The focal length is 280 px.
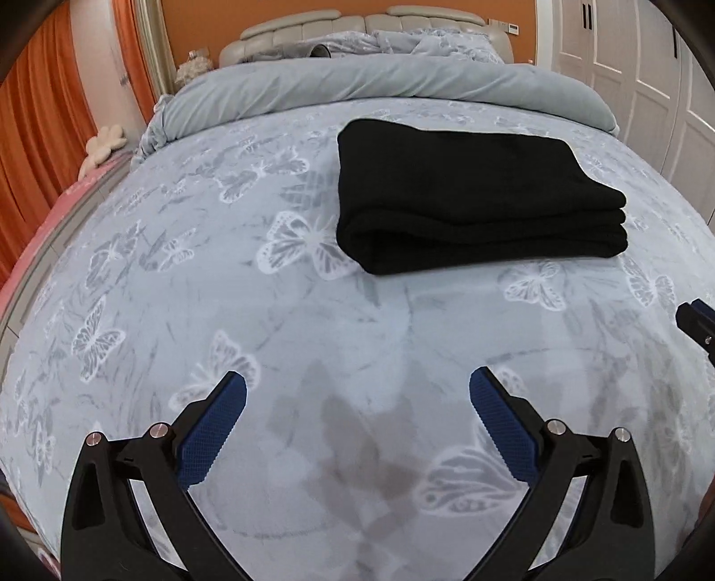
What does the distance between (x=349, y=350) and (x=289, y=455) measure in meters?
0.08

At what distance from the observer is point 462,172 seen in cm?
21.1

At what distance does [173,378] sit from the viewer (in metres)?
0.17

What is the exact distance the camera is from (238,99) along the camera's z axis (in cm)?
67.0

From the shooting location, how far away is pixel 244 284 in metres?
0.22

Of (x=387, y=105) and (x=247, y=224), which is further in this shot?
(x=387, y=105)

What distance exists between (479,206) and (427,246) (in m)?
0.05

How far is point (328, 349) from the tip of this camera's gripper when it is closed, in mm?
48

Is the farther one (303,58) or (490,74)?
(303,58)

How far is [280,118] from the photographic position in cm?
61.0

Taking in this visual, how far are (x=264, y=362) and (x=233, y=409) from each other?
0.08 meters

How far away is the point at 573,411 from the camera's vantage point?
4.77 inches

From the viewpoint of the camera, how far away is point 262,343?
0.599ft

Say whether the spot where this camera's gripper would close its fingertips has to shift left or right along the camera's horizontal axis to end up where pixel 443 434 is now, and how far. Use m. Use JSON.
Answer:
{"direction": "right", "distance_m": 0.048}

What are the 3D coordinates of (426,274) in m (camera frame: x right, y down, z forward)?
(0.054, -0.012, 0.206)

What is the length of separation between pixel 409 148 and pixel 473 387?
22.2cm

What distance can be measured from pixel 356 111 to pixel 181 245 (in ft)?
1.68

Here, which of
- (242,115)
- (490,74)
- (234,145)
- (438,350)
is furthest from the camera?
(242,115)

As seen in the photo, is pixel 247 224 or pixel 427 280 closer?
pixel 427 280

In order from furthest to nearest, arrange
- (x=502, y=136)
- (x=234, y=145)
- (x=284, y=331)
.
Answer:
(x=234, y=145) > (x=502, y=136) > (x=284, y=331)

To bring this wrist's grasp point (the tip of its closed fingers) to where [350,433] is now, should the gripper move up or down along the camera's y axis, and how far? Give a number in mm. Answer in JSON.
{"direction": "down", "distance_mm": 45}

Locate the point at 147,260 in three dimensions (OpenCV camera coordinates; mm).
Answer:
(-258, -37, 268)

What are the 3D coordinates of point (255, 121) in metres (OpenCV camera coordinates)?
(-0.289, -0.483, 0.644)

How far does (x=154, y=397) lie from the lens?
15.6 centimetres

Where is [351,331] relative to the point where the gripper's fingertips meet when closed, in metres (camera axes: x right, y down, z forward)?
(-0.003, -0.007, 0.052)

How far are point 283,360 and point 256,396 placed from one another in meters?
0.03

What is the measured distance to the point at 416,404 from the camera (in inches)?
5.74
